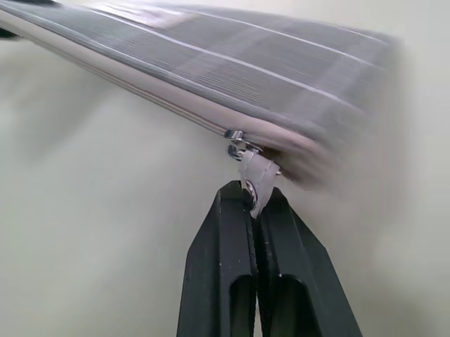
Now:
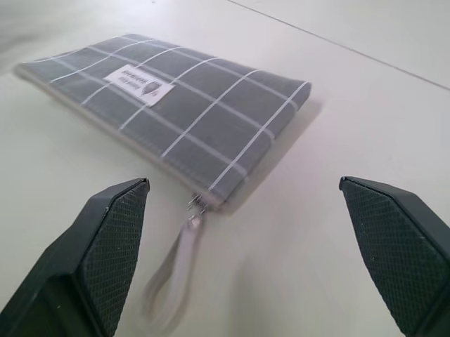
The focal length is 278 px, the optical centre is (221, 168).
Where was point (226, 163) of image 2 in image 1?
moved
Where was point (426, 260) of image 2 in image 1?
on the gripper
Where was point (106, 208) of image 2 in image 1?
on the gripper
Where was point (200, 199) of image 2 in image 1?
moved
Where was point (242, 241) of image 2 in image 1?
hidden
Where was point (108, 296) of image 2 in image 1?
on the gripper
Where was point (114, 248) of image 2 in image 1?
on the gripper
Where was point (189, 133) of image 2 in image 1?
moved
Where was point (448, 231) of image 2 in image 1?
on the gripper
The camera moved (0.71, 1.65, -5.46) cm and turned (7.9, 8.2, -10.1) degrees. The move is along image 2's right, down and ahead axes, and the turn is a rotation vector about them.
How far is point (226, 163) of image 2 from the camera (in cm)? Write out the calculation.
In image 1: it moved, so can't triangulate
Depth by eye ≈ 17.2 cm
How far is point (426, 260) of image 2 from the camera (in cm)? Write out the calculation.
In image 1: it moves with the camera, so can't triangulate
Depth by eye ≈ 6.1 cm
